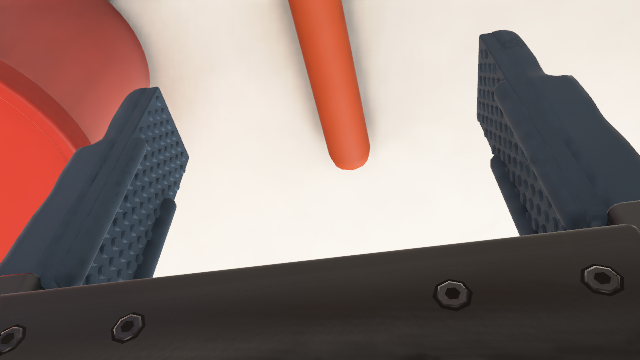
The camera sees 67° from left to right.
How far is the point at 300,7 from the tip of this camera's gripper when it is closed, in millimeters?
65

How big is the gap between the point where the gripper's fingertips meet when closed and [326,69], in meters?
0.07

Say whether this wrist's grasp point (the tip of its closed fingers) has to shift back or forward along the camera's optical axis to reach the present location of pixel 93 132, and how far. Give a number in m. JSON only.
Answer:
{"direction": "forward", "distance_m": 0.026}

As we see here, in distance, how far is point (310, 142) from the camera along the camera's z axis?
26.6cm

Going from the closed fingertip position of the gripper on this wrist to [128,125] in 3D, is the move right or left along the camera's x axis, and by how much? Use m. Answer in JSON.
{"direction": "left", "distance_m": 0.052}

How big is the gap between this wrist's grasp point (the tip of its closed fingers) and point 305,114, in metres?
0.10

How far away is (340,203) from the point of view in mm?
294

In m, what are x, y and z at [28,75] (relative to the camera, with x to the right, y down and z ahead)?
(-0.094, -0.034, 0.158)

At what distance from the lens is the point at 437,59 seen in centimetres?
23.4

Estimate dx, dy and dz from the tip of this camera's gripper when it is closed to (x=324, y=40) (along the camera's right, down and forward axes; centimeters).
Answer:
(0.2, -3.4, 5.4)

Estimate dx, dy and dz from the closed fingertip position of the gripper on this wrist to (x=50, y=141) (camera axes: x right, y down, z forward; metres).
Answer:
(-0.088, 0.012, 0.007)

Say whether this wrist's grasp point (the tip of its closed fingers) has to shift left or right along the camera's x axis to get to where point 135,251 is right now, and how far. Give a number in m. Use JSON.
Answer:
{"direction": "left", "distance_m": 0.046}

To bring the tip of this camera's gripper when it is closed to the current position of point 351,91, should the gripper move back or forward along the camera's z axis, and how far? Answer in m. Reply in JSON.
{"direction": "forward", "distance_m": 0.073}

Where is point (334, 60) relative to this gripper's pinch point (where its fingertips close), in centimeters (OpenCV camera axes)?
(0.6, -2.7, 6.0)

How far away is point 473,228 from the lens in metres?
0.31

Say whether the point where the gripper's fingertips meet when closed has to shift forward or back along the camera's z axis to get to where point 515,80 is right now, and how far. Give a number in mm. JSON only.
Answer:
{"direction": "back", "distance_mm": 36}

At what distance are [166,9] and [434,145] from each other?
151 mm

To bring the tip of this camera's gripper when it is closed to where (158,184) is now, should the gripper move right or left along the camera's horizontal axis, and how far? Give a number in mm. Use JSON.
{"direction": "left", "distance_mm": 46}

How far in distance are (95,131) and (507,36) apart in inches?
5.62

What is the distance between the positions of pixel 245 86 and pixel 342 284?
19.3cm
